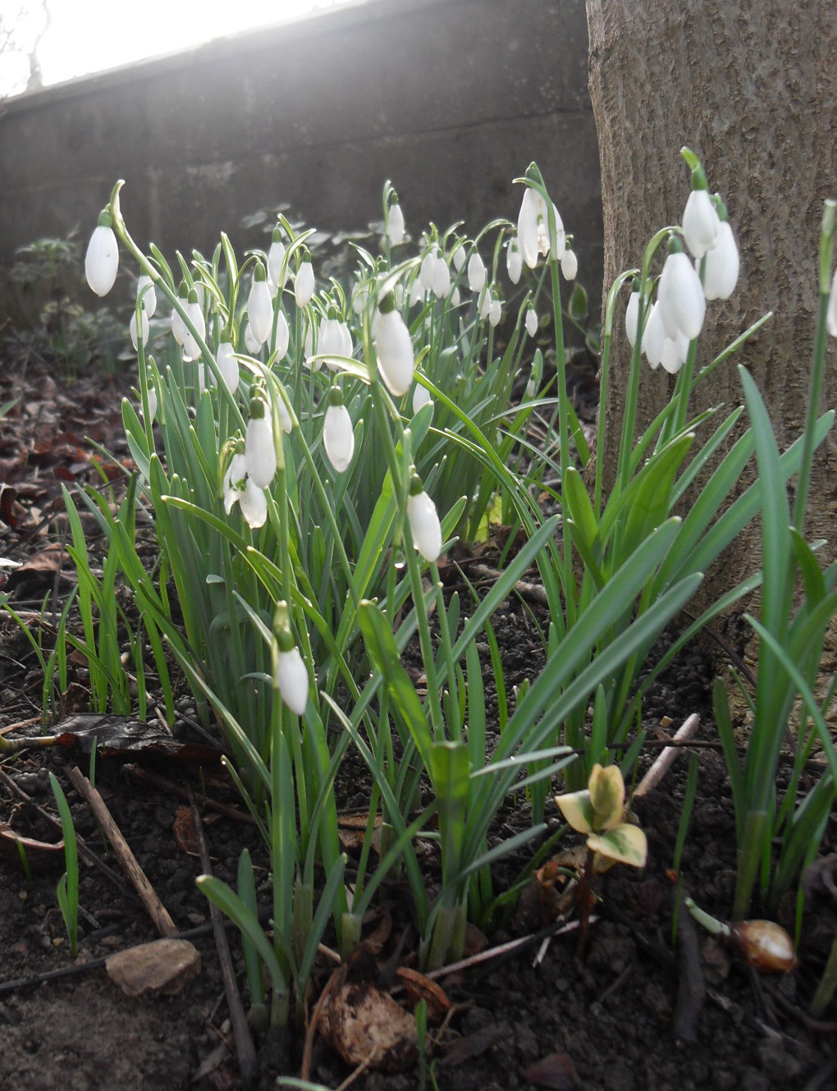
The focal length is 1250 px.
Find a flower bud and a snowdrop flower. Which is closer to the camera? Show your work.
Flower bud: pixel (102, 256), depth: about 38.6 cm
Snowdrop flower: pixel (393, 348), depth: about 30.2 cm
Depths: 30.2 < 38.6
Closer to the camera: snowdrop flower
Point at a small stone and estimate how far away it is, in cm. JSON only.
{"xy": [155, 967], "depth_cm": 37.1}
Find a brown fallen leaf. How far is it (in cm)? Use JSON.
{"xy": [368, 1027], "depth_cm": 33.8}
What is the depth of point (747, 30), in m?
0.467
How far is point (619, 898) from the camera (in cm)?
37.4
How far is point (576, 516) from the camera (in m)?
0.378
